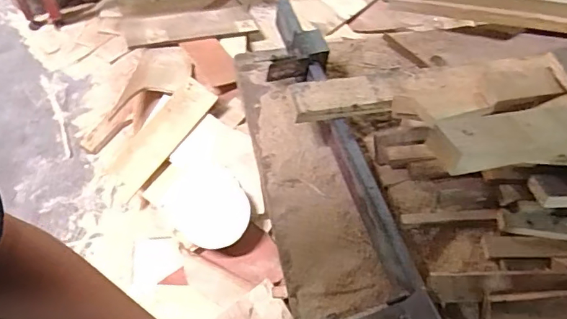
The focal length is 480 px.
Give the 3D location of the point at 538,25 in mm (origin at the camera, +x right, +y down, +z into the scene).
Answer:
(425, -224, 806)

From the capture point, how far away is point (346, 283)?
2.163ft

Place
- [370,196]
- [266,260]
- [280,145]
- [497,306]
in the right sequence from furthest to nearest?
[266,260] > [280,145] > [370,196] > [497,306]

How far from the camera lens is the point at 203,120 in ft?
4.77

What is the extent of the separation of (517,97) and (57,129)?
1.42 meters

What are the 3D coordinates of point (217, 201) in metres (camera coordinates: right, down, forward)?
(-0.186, 0.118, 1.357)

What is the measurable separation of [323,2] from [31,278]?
1608 mm

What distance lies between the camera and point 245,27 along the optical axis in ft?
5.59

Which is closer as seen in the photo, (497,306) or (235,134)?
(497,306)

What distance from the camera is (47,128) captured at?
1.59 metres

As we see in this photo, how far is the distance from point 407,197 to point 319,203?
0.13 meters

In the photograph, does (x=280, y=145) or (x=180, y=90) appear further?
(x=180, y=90)

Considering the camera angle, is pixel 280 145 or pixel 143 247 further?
pixel 143 247

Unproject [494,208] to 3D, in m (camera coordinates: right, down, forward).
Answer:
(0.284, 0.066, 0.651)

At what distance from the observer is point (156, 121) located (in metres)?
1.51

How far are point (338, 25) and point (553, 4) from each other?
1062 mm

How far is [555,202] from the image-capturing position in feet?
2.01

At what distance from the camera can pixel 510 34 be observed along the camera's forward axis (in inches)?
33.17

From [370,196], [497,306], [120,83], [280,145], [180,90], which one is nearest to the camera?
[497,306]

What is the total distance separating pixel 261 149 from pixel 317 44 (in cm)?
18.9

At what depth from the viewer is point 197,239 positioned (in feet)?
4.34

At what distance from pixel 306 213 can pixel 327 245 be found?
0.06 metres

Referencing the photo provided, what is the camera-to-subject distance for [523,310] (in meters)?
0.54
